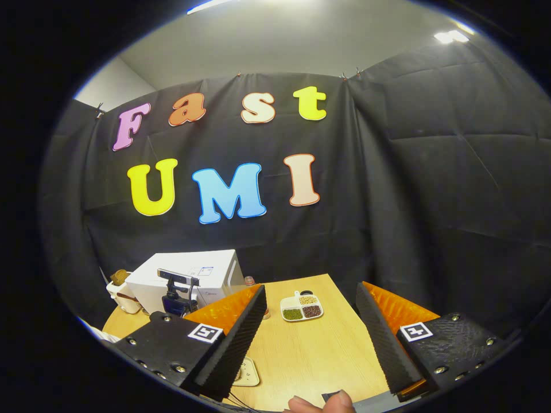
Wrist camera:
(1) Who's closer to the camera, point (466, 195) or point (343, 214)?
Solution: point (466, 195)
(2) Who's closer to the camera, point (453, 172) or point (180, 248)?
Solution: point (453, 172)
(3) Who's closer to the camera, point (441, 293) or point (241, 225)?
Solution: point (441, 293)
(4) distance camera point (269, 193)
Roughly is fine.
Solution: 0.84 metres
